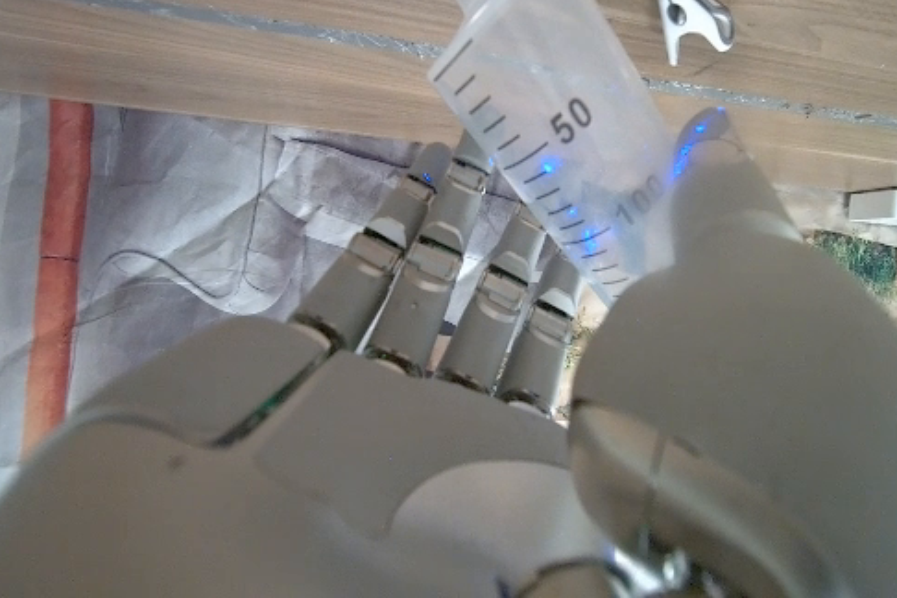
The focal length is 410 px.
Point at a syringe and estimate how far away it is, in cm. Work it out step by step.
Location: (558, 144)
Opposite edges: (477, 139), (624, 54)
Size in pixels = sqrt((624 - 477)^2 + (139 - 54)^2) = 170 px
Physical size ≈ 4.0 cm
Distance from the camera = focal length * physical size / size in pixels = 410 * 4.0 / 170 = 9.6 cm
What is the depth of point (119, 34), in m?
0.306
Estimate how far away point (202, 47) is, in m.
0.320
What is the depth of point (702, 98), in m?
0.361
